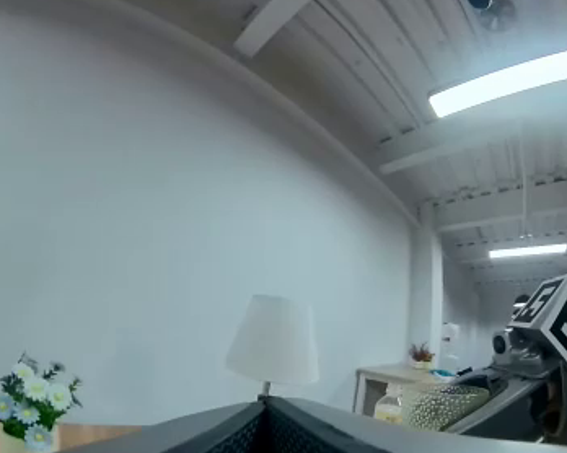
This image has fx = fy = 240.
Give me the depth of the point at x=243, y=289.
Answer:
1.187 m
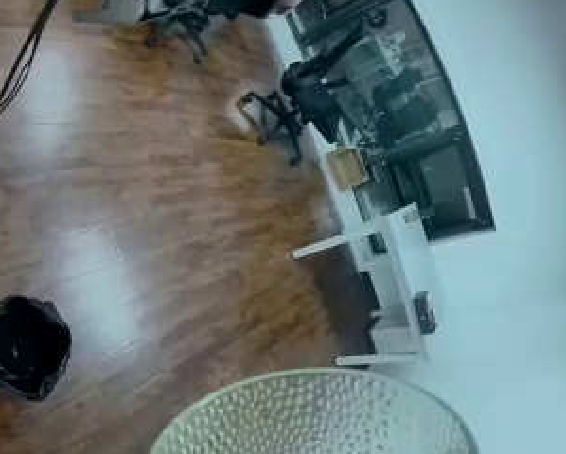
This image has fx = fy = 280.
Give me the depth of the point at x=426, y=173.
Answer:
2.653 m
